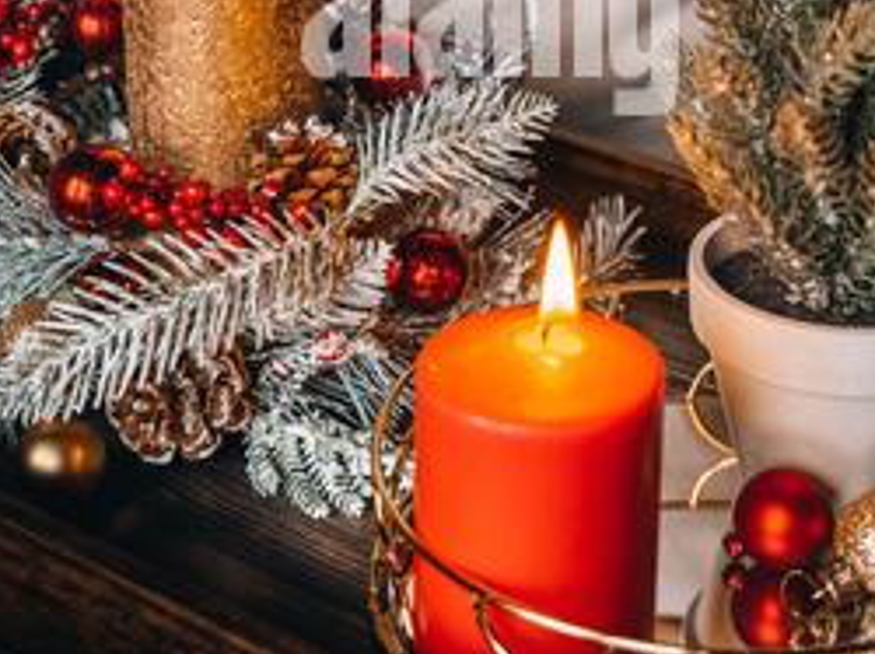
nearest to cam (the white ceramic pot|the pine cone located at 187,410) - The white ceramic pot.
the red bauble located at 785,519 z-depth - 75.8 cm.
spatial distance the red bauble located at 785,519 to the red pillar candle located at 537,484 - 8.2 cm.
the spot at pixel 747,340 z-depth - 76.8 cm.
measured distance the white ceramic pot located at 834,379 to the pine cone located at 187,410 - 23.4 cm.
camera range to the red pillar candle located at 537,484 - 72.1 cm.
